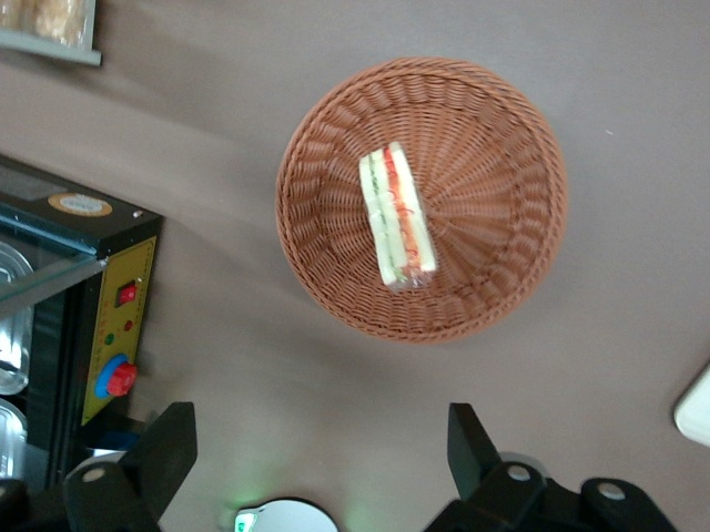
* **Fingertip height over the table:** 0.357 meters
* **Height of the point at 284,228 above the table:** 0.052 meters
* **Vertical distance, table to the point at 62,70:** 0.000 meters
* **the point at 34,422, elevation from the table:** 0.135 meters
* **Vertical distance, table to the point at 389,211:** 0.083 meters
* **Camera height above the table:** 0.492 meters
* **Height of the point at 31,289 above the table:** 0.202 meters
